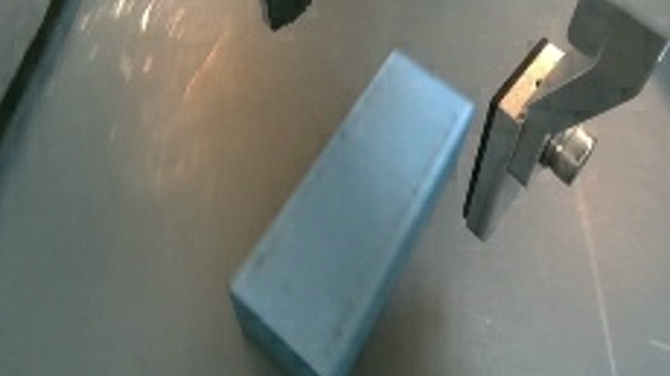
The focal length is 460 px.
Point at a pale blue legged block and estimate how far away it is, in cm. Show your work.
Pixel: (316, 287)
Edge pixels: (295, 195), (407, 251)
Size in pixels = sqrt((407 - 295)^2 + (251 - 195)^2) = 125 px
True size ≈ 4.1 cm
Depth = focal length * true size / size in pixels = 460 * 4.1 / 125 = 15.1 cm
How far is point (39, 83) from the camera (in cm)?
20.6
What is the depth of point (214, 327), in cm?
16.4
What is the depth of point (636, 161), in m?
0.209
